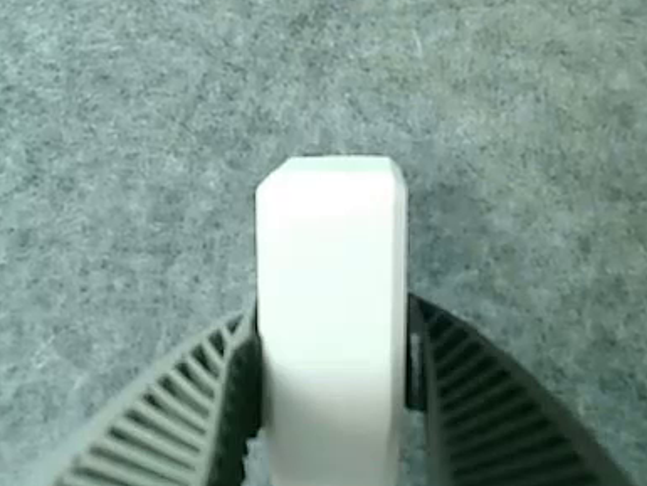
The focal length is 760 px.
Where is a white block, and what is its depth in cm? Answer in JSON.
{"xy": [330, 212], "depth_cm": 11.2}
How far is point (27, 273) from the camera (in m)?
0.171
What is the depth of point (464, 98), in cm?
18.6
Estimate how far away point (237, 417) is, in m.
0.101
